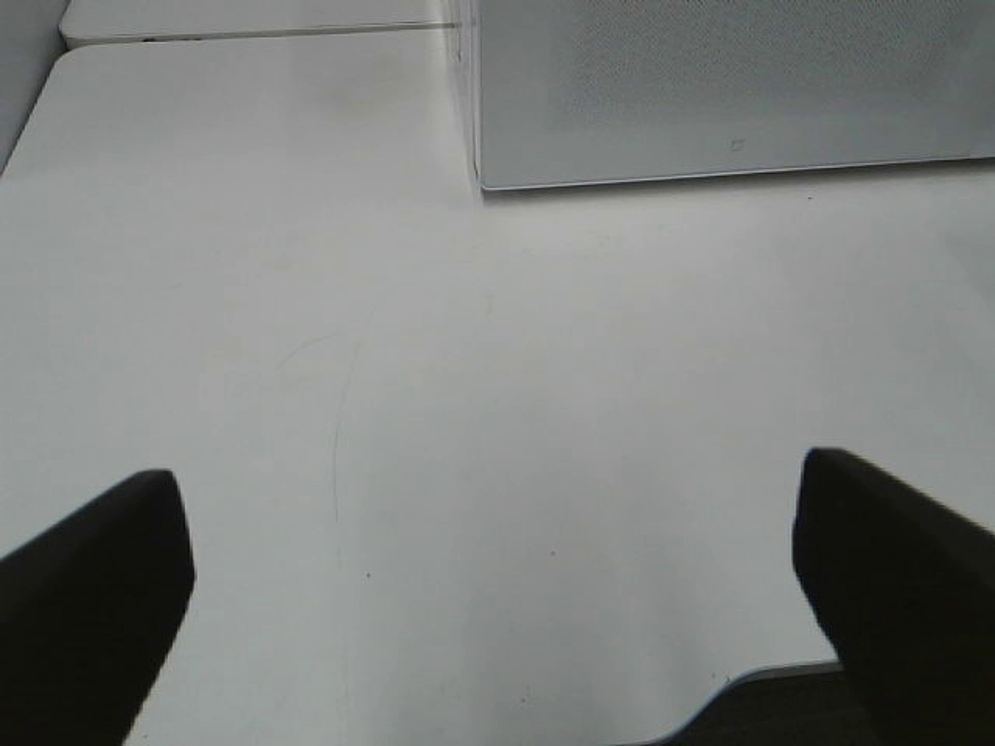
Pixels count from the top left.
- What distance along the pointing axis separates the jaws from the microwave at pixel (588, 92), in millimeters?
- 405mm.
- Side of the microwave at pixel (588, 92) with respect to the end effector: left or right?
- Easy: right.
